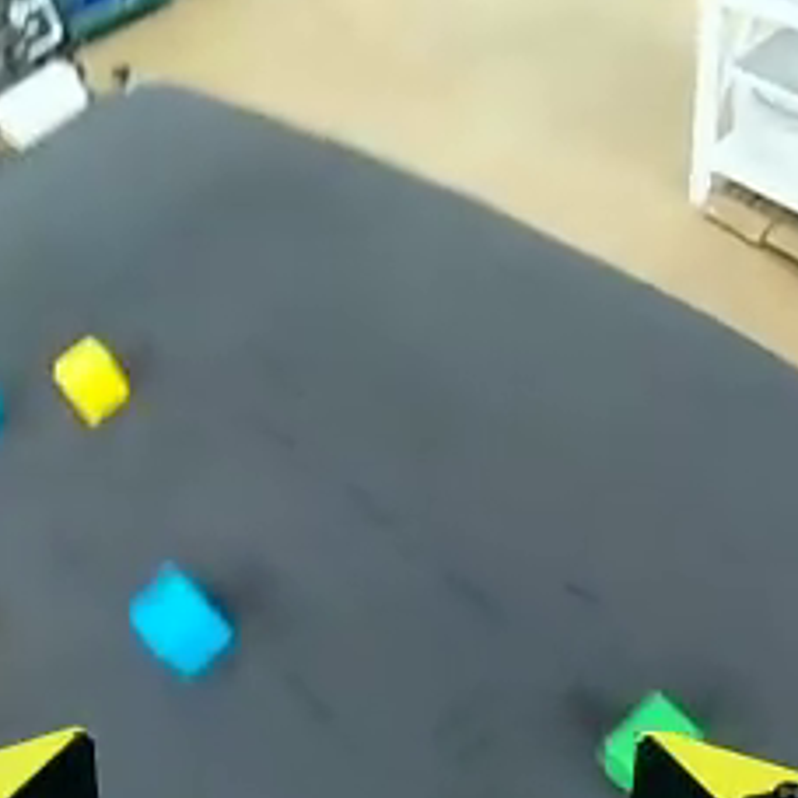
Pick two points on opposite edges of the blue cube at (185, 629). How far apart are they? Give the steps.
Physical size ≈ 4.5 cm
Edges: (143, 588), (215, 659)
Size in pixels = √((215 − 143)² + (659 − 588)²) = 101 px
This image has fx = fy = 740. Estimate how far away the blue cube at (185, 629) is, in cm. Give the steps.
Distance from the camera = focal length × physical size / size in pixels = 740 × 4.5 / 101 = 33.0 cm
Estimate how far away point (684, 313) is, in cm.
39.6
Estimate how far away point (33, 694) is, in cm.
33.2
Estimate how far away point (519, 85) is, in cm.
191.0
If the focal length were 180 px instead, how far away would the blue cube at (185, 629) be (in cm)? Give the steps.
Distance from the camera = focal length × physical size / size in pixels = 180 × 4.5 / 101 = 8.0 cm
